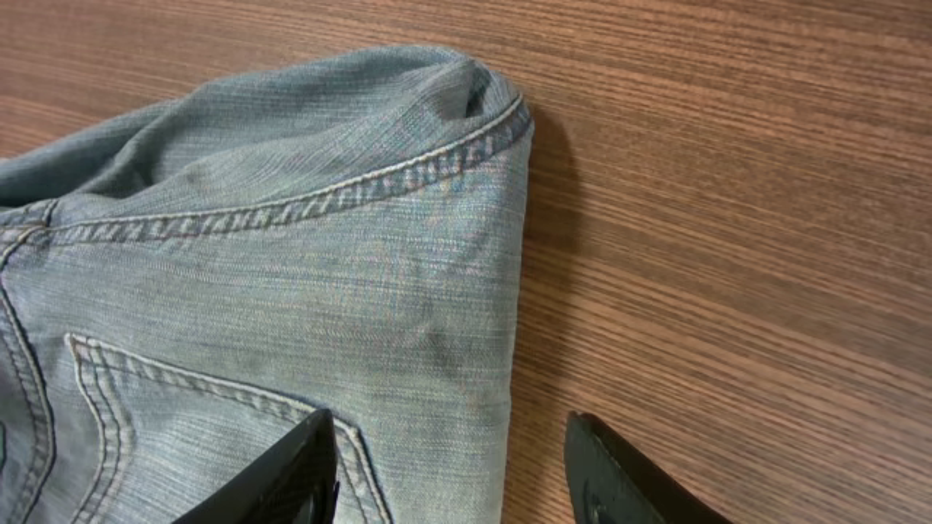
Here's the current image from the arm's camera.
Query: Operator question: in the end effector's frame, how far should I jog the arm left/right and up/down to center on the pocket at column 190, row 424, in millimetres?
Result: Left: 113 mm, down: 71 mm
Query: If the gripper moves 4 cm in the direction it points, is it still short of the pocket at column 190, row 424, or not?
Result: Yep
